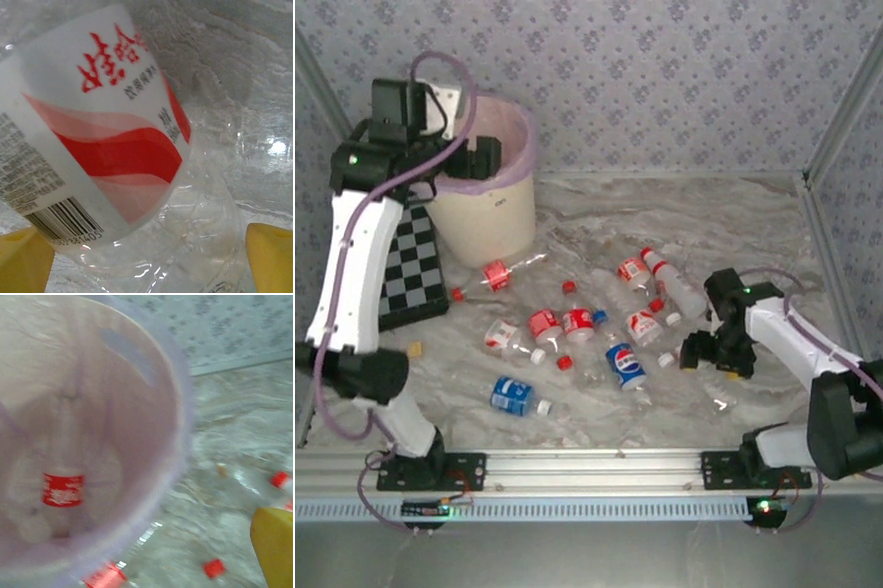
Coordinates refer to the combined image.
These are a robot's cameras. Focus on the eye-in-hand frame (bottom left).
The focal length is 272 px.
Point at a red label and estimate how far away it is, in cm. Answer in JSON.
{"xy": [62, 488], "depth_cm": 38.5}
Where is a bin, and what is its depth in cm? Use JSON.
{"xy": [180, 402], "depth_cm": 21.8}
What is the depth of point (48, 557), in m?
0.169
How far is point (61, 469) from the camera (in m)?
0.390
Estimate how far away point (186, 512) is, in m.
0.472
